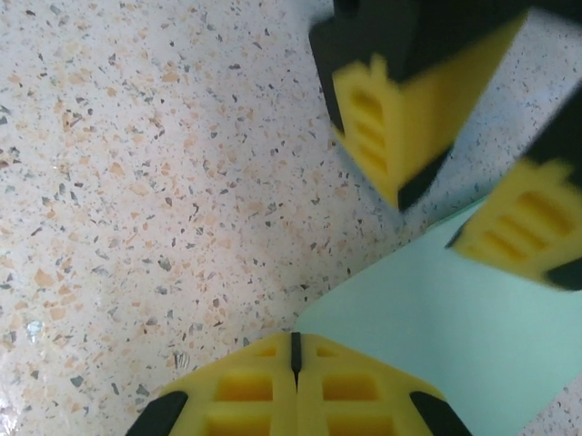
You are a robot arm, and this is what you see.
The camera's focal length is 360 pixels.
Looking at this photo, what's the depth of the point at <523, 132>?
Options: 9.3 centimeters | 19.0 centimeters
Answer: 19.0 centimeters
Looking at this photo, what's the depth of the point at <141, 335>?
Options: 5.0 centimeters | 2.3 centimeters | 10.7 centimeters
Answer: 10.7 centimeters
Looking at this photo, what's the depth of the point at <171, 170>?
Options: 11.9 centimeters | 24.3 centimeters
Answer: 11.9 centimeters
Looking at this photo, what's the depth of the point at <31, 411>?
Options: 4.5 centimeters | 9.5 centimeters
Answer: 9.5 centimeters
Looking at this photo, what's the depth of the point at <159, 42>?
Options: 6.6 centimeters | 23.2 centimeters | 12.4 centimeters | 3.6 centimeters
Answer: 12.4 centimeters
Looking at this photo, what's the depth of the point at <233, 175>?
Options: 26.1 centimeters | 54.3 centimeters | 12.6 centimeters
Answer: 12.6 centimeters
